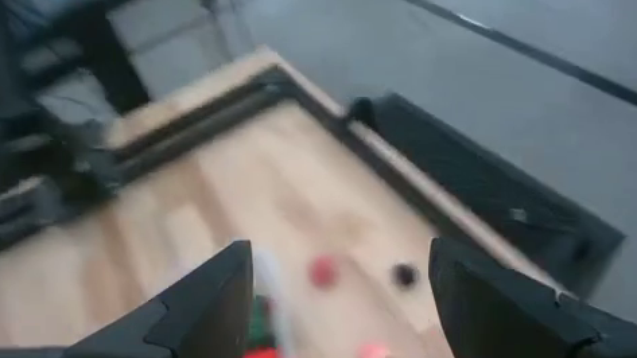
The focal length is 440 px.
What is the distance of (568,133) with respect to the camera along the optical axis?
5.643ft

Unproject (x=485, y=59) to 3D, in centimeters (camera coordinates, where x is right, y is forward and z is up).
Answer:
(79.1, 211.1, 56.6)

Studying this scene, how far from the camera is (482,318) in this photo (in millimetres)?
83

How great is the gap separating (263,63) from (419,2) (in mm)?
2099

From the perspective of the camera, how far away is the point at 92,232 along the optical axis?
0.605 meters

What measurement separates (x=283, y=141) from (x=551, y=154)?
1.366m

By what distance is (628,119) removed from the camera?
1.715 metres

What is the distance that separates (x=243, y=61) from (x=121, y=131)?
0.826ft

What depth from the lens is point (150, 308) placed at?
0.227 feet

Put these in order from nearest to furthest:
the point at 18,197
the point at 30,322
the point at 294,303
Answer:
the point at 294,303
the point at 30,322
the point at 18,197

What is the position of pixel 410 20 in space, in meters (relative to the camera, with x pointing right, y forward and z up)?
(0.508, 2.463, 0.883)

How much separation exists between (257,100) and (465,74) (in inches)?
63.13

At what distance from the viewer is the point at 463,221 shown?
49.6 centimetres

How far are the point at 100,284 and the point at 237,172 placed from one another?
0.766 feet

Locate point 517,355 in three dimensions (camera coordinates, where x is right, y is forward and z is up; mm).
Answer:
(32, 72, -29)

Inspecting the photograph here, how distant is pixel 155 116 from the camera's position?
2.434 feet

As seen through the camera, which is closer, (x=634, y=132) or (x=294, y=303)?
(x=294, y=303)

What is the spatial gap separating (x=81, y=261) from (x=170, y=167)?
0.604 ft

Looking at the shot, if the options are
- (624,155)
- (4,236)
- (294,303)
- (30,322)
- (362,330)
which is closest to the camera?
(362,330)

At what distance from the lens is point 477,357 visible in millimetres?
85

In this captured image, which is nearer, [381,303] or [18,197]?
[381,303]

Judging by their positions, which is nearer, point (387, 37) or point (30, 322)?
point (30, 322)

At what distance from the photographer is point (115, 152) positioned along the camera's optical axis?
691 millimetres
